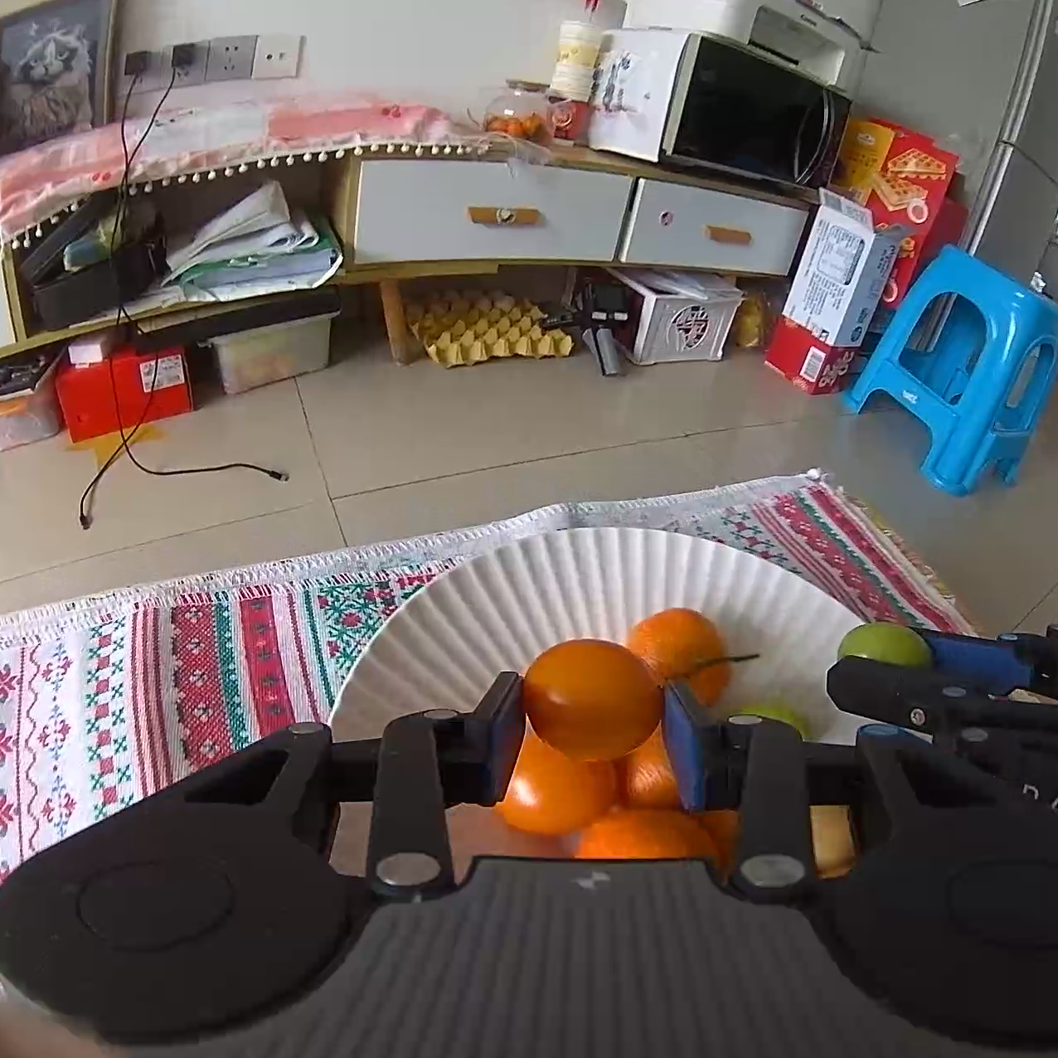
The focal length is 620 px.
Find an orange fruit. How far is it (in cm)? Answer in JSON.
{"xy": [589, 696], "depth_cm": 14.2}
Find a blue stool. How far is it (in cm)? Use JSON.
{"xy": [994, 303], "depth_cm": 97.0}
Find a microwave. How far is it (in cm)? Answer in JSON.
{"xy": [677, 98], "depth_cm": 83.7}
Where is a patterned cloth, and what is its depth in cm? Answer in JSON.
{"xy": [78, 707], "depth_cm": 16.5}
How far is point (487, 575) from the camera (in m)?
0.215
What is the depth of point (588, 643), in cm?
15.4
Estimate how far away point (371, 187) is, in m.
0.750
